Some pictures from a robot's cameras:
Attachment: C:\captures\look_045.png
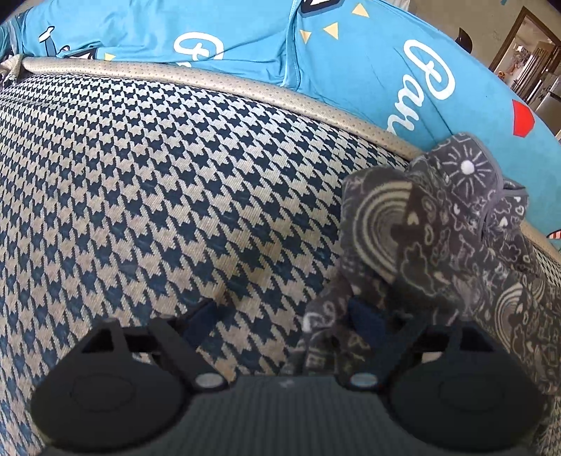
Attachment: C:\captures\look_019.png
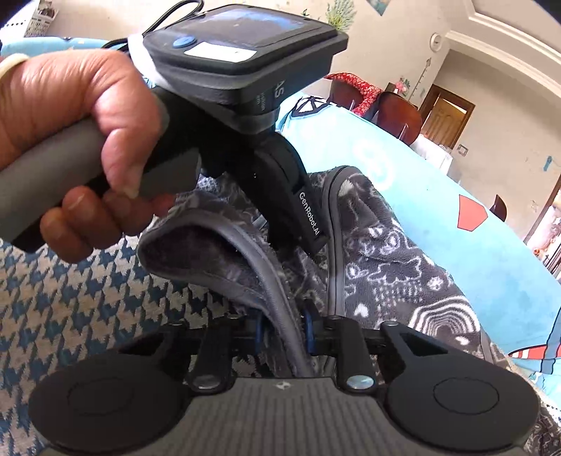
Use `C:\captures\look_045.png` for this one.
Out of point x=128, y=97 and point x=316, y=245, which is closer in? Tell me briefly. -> Should be point x=316, y=245.
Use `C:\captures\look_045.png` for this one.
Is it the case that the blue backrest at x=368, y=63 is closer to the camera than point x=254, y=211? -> no
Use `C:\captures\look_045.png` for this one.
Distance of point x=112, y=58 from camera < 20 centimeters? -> no
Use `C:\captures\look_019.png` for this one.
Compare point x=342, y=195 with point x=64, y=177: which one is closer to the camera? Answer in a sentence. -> The closer one is point x=64, y=177.
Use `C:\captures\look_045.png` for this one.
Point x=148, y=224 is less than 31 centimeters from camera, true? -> yes
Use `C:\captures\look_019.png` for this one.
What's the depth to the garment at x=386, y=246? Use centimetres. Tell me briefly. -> Roughly 18.4 centimeters.
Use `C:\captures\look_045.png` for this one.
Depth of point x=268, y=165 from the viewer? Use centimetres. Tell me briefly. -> About 22.3 centimeters.
